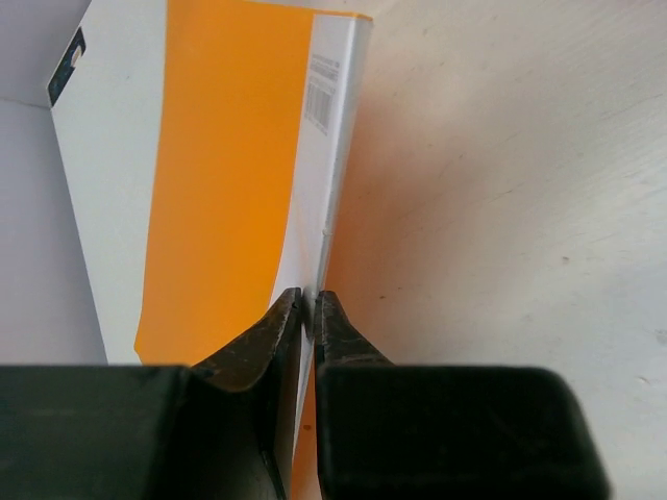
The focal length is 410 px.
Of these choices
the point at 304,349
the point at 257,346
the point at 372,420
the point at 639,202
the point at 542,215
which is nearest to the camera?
the point at 372,420

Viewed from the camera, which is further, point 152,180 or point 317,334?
point 152,180

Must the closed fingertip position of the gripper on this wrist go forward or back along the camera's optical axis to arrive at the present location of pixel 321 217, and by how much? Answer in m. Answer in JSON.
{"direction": "back", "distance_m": 0.022}

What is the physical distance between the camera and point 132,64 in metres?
0.398

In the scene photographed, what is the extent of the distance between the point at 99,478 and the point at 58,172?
608 millimetres

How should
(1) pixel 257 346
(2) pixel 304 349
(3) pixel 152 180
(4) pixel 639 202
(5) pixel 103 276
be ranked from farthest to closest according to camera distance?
1. (5) pixel 103 276
2. (3) pixel 152 180
3. (4) pixel 639 202
4. (2) pixel 304 349
5. (1) pixel 257 346

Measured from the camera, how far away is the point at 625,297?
165 mm

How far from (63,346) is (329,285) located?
35.3 cm

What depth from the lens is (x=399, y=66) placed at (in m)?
0.226

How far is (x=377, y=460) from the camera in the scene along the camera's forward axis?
0.029 metres

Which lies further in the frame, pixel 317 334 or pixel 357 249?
pixel 357 249

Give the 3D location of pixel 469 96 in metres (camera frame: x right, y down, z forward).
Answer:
(0.072, -0.079, 0.203)

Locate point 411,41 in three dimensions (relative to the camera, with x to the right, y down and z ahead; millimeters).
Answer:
(47, -116, 222)

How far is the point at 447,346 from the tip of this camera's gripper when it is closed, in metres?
0.097

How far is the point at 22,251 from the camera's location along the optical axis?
1.485 ft

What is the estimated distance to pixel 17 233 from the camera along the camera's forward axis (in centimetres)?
45.7

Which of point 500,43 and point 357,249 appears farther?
point 357,249

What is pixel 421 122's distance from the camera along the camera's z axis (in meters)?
0.218

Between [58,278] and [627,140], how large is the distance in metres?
0.534

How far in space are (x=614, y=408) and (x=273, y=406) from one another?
0.165m

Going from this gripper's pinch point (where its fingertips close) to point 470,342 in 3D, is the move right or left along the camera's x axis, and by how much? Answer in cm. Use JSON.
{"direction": "right", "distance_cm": 7.8}

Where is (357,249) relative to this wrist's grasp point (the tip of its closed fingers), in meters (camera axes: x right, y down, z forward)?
(0.024, -0.019, 0.094)

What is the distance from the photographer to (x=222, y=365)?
8.0cm

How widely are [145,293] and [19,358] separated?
0.165 metres

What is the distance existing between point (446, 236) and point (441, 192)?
23 mm

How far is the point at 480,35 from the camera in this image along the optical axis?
0.199m

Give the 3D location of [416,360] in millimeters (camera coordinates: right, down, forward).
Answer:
(49, 58, 222)
